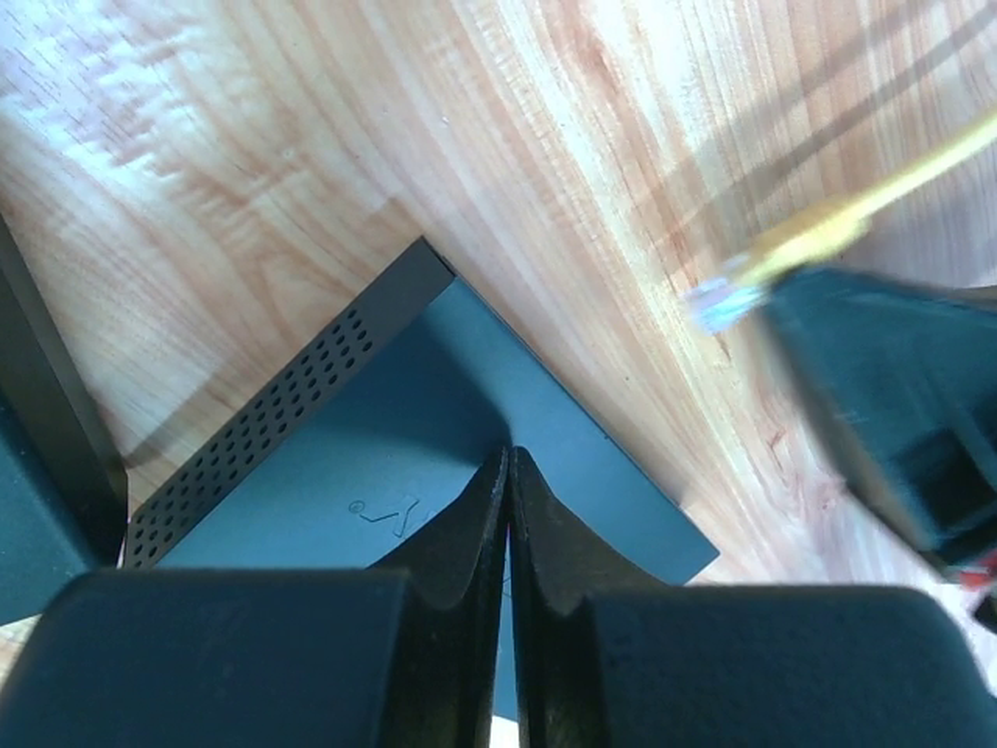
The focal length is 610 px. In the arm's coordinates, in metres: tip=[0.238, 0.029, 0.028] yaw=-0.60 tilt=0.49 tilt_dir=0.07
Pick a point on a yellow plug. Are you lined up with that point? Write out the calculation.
Yellow plug: pixel (826, 226)
Going straight down, the gripper lands at: (469, 406)
Gap right in the image ≈ 0.092 m
Gap up in the image ≈ 0.046 m
Image right, in the arm's axes = (cos(yaw), sin(yaw)) = (cos(-0.60), sin(-0.60)) = (0.825, -0.565)
Image up, in the arm's axes = (-sin(yaw), cos(yaw)) = (0.565, 0.825)
Move = gap right × image right + gap up × image up = 0.092 × (0.825, -0.565) + 0.046 × (0.565, 0.825) = (0.102, -0.014) m
New position = tip + move = (0.238, 0.029) + (0.102, -0.014) = (0.340, 0.015) m
Length of the move = √(0.102² + (-0.014)²) = 0.103 m
Lined up (within 0.02 m)? 0.103 ≥ 0.02, so no
